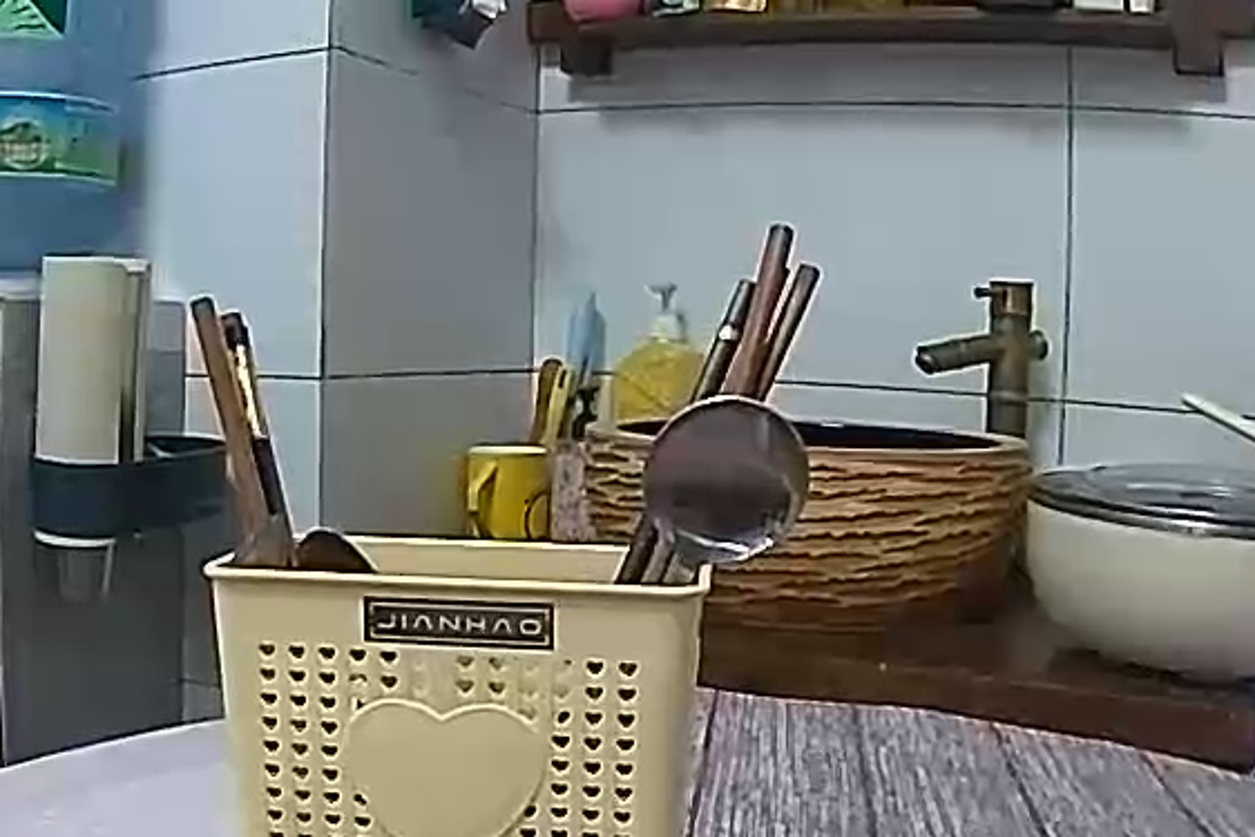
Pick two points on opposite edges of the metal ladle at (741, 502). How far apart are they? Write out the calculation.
Physical size ≈ 4.4 cm
Edges: (647, 480), (799, 516)
Size in the image = sqrt((799 - 647)^2 + (516 - 480)^2) = 156 px
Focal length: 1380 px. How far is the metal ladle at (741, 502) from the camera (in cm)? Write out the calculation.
Distance = focal length * physical size / size in the image = 1380 * 4.4 / 156 = 38.9 cm
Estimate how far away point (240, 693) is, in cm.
39.3
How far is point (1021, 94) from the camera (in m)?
1.263
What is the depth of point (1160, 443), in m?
1.253
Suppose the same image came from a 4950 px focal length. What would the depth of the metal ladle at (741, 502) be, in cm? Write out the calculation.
Distance = focal length * physical size / size in the image = 4950 * 4.4 / 156 = 139.6 cm
